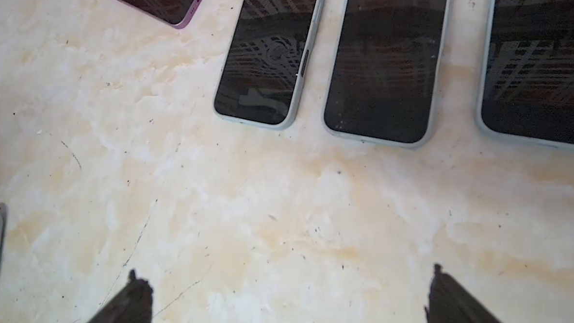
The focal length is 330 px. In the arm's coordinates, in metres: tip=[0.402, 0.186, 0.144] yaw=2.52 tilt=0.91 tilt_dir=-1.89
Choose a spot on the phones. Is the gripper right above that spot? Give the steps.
Phones: at (386, 40)
Where the gripper would land: (358, 279)
Offset right in the picture ≈ 0.035 m
Offset up in the picture ≈ 0.145 m
Picture right, in the arm's axes = (cos(yaw), sin(yaw)) = (cos(2.52), sin(2.52)) = (-0.813, 0.582)
Picture up, in the arm's axes = (-sin(yaw), cos(yaw)) = (-0.582, -0.813)
Move = offset right × picture right + offset up × picture up = 0.035 × (-0.813, 0.582) + 0.145 × (-0.582, -0.813) = (-0.113, -0.098) m
Target = tip + move = (0.402, 0.186) + (-0.113, -0.098) = (0.289, 0.088) m
Distance to move = √((-0.113)² + (-0.098)²) = 0.150 m
Lined up (within 0.02 m)? 0.150 ≥ 0.02, so no
